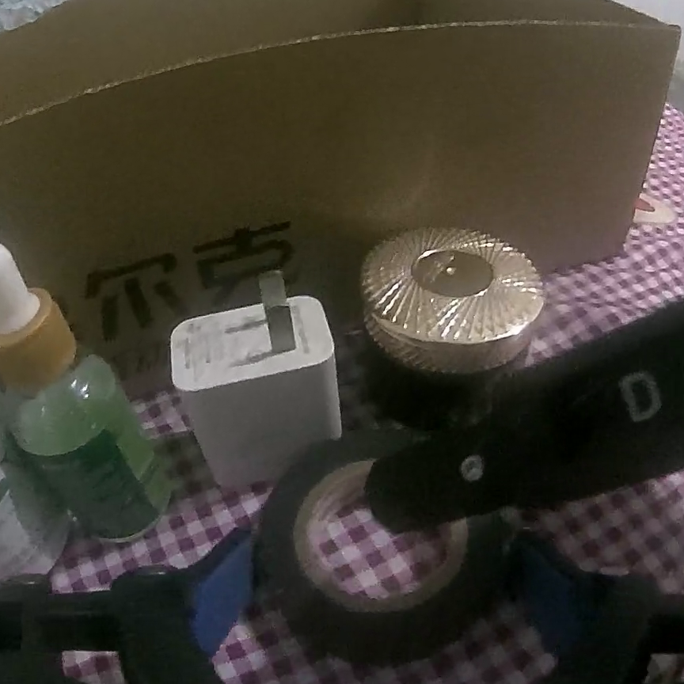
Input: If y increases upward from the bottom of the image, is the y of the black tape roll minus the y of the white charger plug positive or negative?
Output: Negative
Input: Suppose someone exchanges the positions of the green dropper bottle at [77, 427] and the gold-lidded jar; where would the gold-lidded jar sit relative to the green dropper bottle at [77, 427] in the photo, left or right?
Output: Left
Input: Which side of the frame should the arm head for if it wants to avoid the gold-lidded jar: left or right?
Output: Left
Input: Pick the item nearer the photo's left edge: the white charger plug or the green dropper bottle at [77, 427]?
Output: The green dropper bottle
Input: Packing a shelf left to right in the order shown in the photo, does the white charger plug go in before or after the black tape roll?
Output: Before
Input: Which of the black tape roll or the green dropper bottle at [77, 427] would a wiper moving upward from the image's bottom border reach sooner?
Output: The black tape roll
